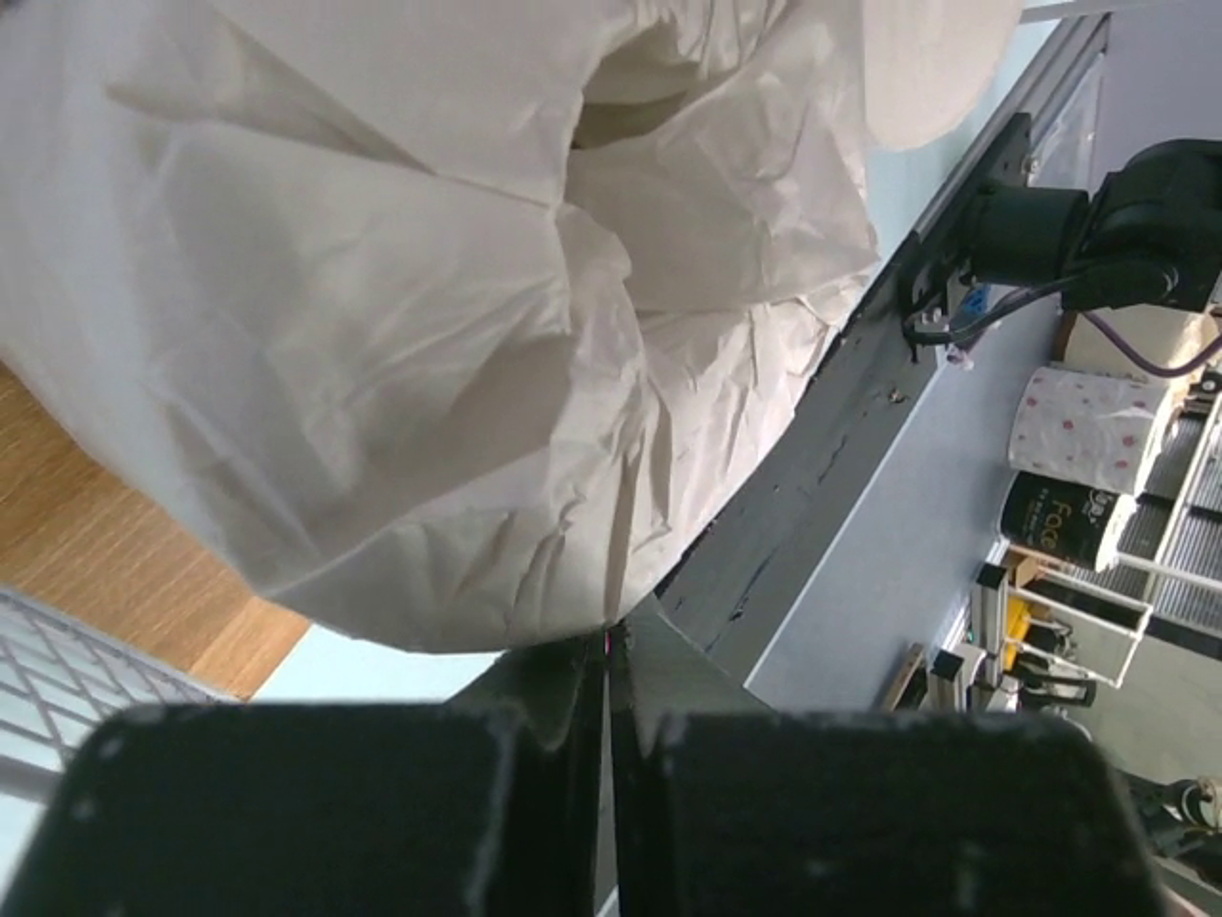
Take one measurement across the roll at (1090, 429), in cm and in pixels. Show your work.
True size ≈ 10.0 cm
Opposite edges: (1079, 483), (1102, 376)
Size in pixels = √((1102 - 1079)² + (483 - 376)²) = 109 px
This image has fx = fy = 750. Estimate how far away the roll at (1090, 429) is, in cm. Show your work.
Depth = focal length · true size / size in pixels = 750 · 10.0 / 109 = 68.8 cm
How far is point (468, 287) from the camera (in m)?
0.062
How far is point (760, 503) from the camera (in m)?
0.375
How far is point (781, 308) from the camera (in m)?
0.096
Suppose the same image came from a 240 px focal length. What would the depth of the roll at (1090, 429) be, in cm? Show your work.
Depth = focal length · true size / size in pixels = 240 · 10.0 / 109 = 22.0 cm
